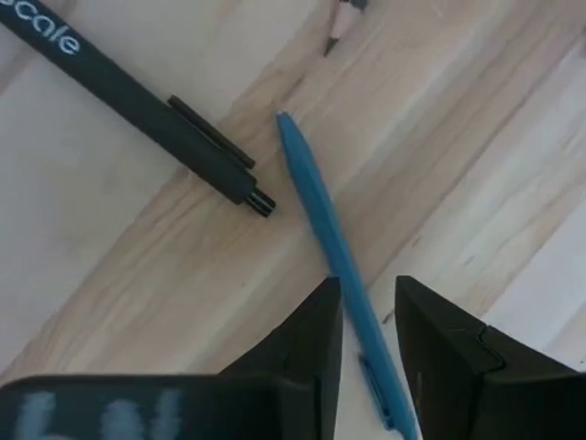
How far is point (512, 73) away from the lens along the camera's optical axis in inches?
5.36

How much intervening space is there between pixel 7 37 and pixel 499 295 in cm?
18.5

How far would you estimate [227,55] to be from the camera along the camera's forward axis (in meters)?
0.116

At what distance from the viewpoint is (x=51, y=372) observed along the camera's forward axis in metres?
0.128

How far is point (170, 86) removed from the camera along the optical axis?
0.376 feet

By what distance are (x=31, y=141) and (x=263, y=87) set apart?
6.4cm

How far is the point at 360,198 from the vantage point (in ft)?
0.445

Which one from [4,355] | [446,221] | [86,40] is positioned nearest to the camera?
[86,40]

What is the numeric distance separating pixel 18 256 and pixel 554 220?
0.192 metres

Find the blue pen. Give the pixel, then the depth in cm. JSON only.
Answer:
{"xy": [336, 265], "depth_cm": 13.5}

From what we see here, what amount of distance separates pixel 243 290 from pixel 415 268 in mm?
65

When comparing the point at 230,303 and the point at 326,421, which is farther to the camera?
the point at 230,303

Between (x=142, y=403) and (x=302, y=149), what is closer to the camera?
(x=142, y=403)

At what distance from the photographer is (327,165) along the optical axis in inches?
5.13

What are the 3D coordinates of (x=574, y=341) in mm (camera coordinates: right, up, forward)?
(138, -60, 179)

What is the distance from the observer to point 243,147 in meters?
0.123

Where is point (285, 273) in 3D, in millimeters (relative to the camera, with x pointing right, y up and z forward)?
(-2, -18, 136)

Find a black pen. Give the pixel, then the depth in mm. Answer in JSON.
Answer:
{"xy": [123, 88], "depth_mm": 106}

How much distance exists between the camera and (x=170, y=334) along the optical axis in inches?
5.24
